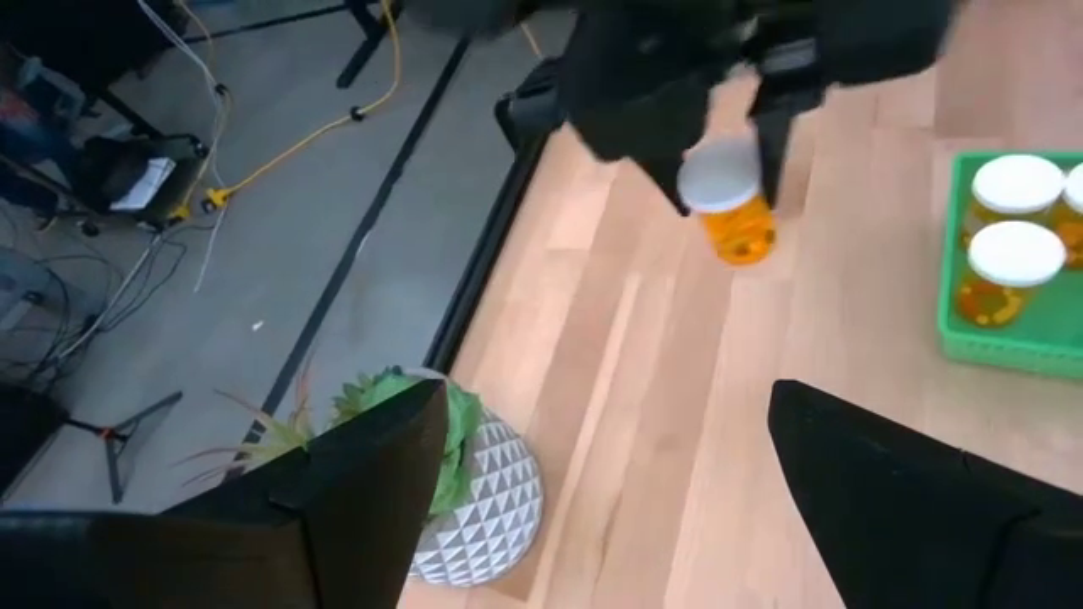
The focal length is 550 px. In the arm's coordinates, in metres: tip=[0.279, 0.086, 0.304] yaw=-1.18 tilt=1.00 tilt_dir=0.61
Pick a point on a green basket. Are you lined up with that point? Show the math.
Green basket: at (1036, 345)
Where the gripper would land if lowered straight down: (720, 605)
Gap right in the picture ≈ 0.209 m
Gap up in the picture ≈ 0.122 m
Picture right, in the arm's axes = (cos(yaw), sin(yaw)) = (cos(-1.18), sin(-1.18)) = (0.381, -0.925)
Picture up, in the arm's axes = (-sin(yaw), cos(yaw)) = (0.925, 0.381)
Move = gap right × picture right + gap up × picture up = 0.209 × (0.381, -0.925) + 0.122 × (0.925, 0.381) = (0.192, -0.147) m
Goal = tip + move = (0.279, 0.086) + (0.192, -0.147) = (0.471, -0.061) m
Distance to move = √(0.192² + (-0.147)²) = 0.242 m
Lined up (within 0.02 m)? 0.242 ≥ 0.02, so no
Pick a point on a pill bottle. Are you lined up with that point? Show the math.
Pill bottle: at (1017, 252)
Where the gripper would land if lowered straight down: (720, 605)
Gap right in the picture ≈ 0.216 m
Gap up in the picture ≈ 0.175 m
Picture right, in the arm's axes = (cos(yaw), sin(yaw)) = (cos(-1.18), sin(-1.18)) = (0.381, -0.925)
Picture up, in the arm's axes = (-sin(yaw), cos(yaw)) = (0.925, 0.381)
Move = gap right × picture right + gap up × picture up = 0.216 × (0.381, -0.925) + 0.175 × (0.925, 0.381) = (0.244, -0.133) m
Goal = tip + move = (0.279, 0.086) + (0.244, -0.133) = (0.523, -0.047) m
Distance to move = √(0.244² + (-0.133)²) = 0.278 m
Lined up (within 0.02 m)? 0.278 ≥ 0.02, so no
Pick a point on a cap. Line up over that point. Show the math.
Cap: at (720, 170)
Where the gripper would land if lowered straight down: (720, 605)
Gap right in the picture ≈ 0.047 m
Gap up in the picture ≈ 0.179 m
Picture right, in the arm's axes = (cos(yaw), sin(yaw)) = (cos(-1.18), sin(-1.18)) = (0.381, -0.925)
Picture up, in the arm's axes = (-sin(yaw), cos(yaw)) = (0.925, 0.381)
Move = gap right × picture right + gap up × picture up = 0.047 × (0.381, -0.925) + 0.179 × (0.925, 0.381) = (0.183, 0.025) m
Goal = tip + move = (0.279, 0.086) + (0.183, 0.025) = (0.462, 0.111) m
Distance to move = √(0.183² + 0.025²) = 0.185 m
Already lined up (within 0.02 m)? 0.185 ≥ 0.02, so no
